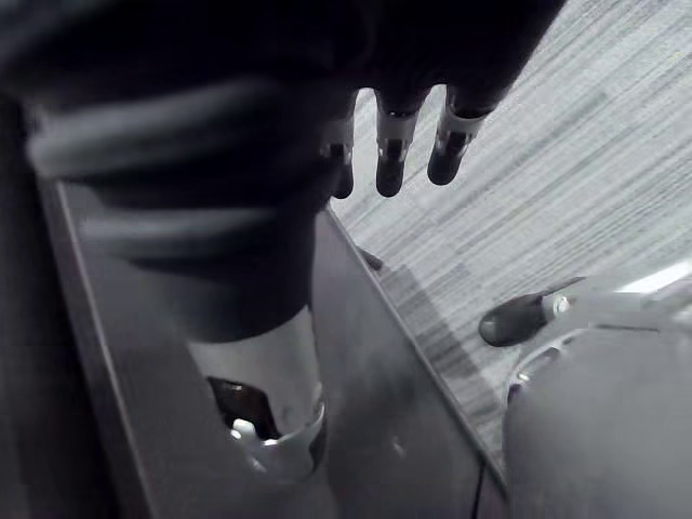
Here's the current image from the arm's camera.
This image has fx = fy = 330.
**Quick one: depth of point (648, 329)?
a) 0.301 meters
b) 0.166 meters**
b) 0.166 meters

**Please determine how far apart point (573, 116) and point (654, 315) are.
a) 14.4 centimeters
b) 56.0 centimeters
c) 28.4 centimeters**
b) 56.0 centimeters

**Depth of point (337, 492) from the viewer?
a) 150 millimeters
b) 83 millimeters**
a) 150 millimeters

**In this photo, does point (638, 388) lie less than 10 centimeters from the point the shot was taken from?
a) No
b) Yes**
a) No

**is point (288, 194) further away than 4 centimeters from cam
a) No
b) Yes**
b) Yes

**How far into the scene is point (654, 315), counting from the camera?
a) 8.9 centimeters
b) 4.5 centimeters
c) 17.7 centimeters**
c) 17.7 centimeters

